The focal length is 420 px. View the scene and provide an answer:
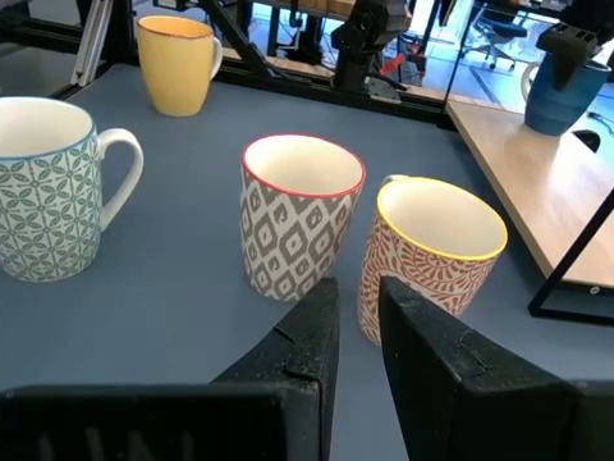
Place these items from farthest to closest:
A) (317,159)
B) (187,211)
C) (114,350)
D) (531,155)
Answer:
(531,155) → (187,211) → (317,159) → (114,350)

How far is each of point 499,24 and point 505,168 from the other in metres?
3.167

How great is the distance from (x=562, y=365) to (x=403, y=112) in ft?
1.520

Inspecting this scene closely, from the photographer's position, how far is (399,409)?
0.290 ft

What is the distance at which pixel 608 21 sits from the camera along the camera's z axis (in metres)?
0.440

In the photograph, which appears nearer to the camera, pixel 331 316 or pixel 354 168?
pixel 331 316

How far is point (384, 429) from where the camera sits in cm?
24.8

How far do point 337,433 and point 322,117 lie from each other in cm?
46.8

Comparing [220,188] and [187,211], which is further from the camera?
[220,188]

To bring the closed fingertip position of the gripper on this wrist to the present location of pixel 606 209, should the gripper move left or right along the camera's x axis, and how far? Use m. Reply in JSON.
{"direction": "right", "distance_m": 0.196}

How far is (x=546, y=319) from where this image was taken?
13.62 inches

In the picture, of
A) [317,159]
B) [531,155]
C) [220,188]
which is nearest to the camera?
[317,159]

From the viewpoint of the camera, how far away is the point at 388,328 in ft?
0.310

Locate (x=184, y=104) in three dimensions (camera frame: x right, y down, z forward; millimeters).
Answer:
(-151, -157, 526)

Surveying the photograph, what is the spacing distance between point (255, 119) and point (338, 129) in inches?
4.55

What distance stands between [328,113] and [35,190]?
451 mm

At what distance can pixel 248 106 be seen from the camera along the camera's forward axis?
596 millimetres

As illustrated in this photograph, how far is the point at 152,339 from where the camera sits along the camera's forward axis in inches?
10.75

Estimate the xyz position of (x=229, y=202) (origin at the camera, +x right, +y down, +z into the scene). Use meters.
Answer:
(-0.073, -0.026, 0.405)

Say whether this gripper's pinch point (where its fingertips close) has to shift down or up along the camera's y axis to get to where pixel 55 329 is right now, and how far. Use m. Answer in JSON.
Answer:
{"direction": "down", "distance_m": 0.044}

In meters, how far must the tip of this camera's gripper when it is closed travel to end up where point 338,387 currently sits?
0.178

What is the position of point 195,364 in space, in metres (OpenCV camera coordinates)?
(-0.070, 0.084, 0.264)

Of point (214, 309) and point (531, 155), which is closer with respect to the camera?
point (214, 309)

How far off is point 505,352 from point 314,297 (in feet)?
0.130

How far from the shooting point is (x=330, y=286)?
0.097 metres

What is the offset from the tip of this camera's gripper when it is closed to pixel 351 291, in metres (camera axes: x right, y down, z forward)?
(0.020, 0.030, 0.228)

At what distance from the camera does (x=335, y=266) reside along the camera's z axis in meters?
0.356
